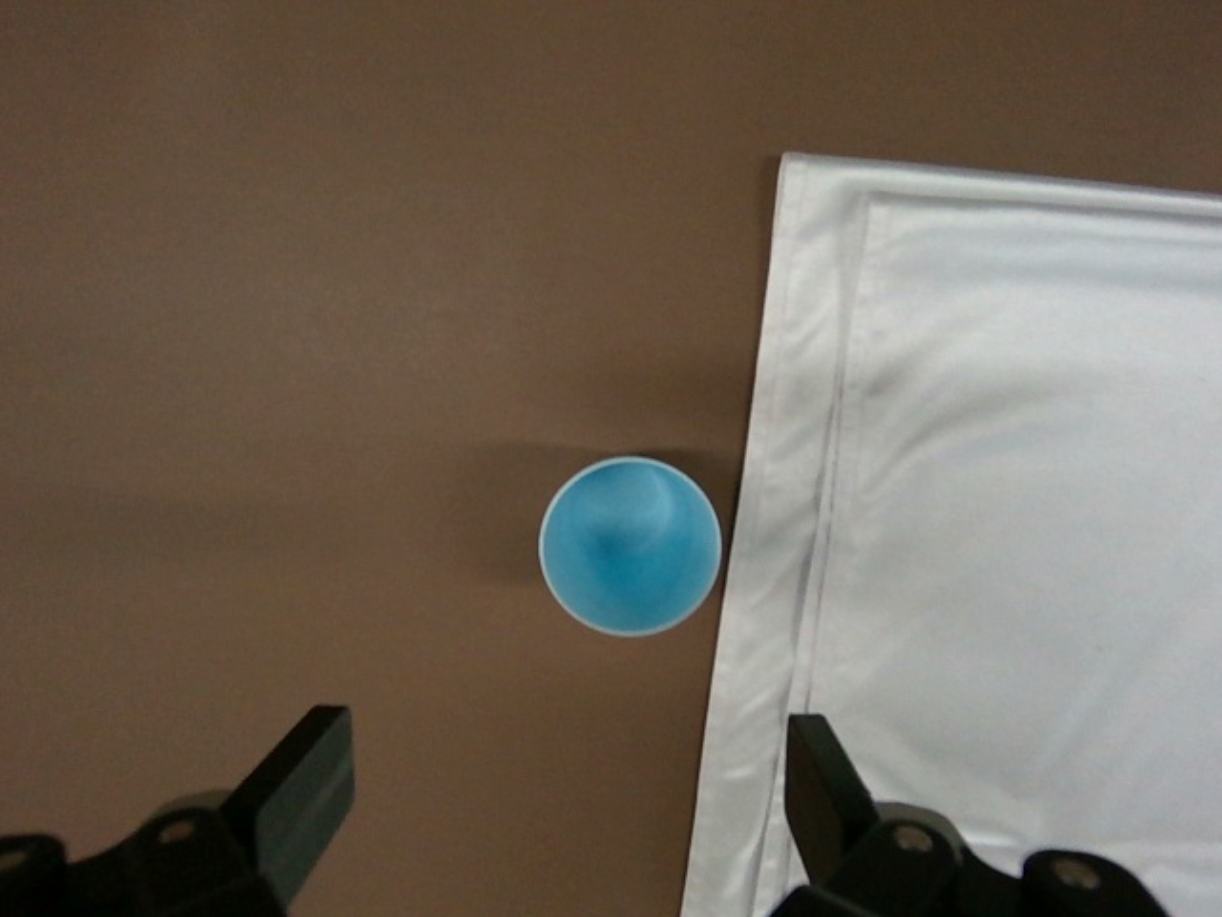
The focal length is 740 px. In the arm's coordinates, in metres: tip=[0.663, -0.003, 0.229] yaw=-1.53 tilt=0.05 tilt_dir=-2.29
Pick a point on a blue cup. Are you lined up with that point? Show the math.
Blue cup: pixel (631, 535)
Going straight down, the gripper lands at: (583, 533)
Offset right in the picture ~ 0.026 m
Offset up in the picture ~ -0.003 m
Picture right, in the arm's axes = (cos(yaw), sin(yaw)) = (cos(-1.53), sin(-1.53)) = (0.041, -0.999)
Picture up, in the arm's axes = (-sin(yaw), cos(yaw)) = (0.999, 0.041)
Move = offset right * picture right + offset up * picture up = 0.026 * (0.041, -0.999) + (-0.003) * (0.999, 0.041) = (-0.002, -0.026) m
Goal = tip + move = (0.663, -0.003) + (-0.002, -0.026) = (0.661, -0.029) m
Distance to move = sqrt((-0.002)**2 + (-0.026)**2) = 0.026 m
Lined up (within 0.02 m)? 0.026 >= 0.02, so no
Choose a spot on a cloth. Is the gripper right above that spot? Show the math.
Cloth: pixel (978, 545)
Going straight down, the gripper lands at: (583, 533)
Offset right in the picture ~ 0.215 m
Offset up in the picture ~ -0.013 m
Picture right, in the arm's axes = (cos(yaw), sin(yaw)) = (cos(-1.53), sin(-1.53)) = (0.041, -0.999)
Picture up, in the arm's axes = (-sin(yaw), cos(yaw)) = (0.999, 0.041)
Move = offset right * picture right + offset up * picture up = 0.215 * (0.041, -0.999) + (-0.013) * (0.999, 0.041) = (-0.004, -0.215) m
Goal = tip + move = (0.663, -0.003) + (-0.004, -0.215) = (0.659, -0.218) m
Distance to move = sqrt((-0.004)**2 + (-0.215)**2) = 0.215 m
Lined up (within 0.02 m)? 0.215 >= 0.02, so no
